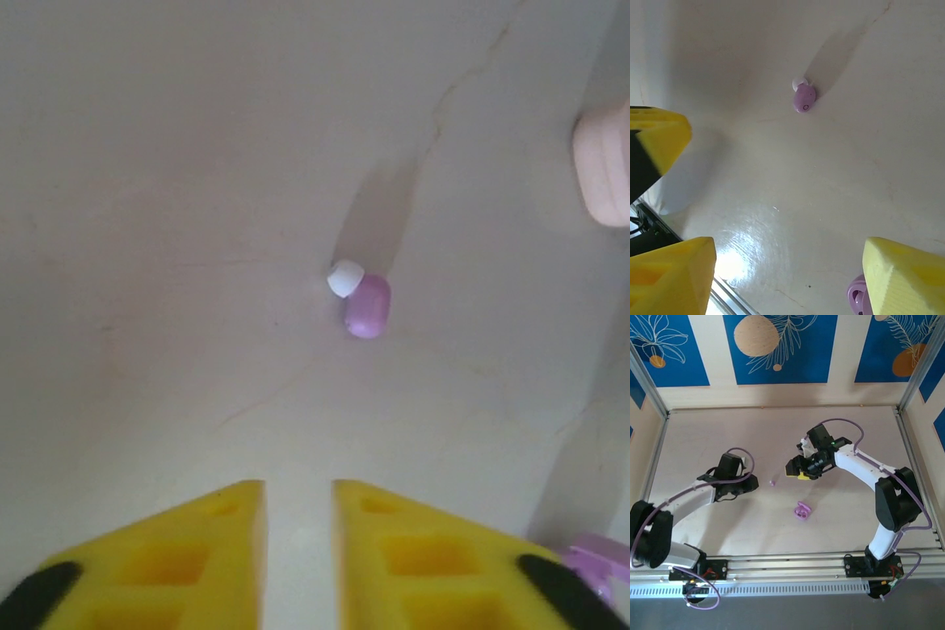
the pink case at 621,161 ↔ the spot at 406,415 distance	15.0cm
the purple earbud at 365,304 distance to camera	16.9cm
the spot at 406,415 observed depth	19.6cm
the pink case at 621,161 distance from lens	23.2cm
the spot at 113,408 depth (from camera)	13.8cm
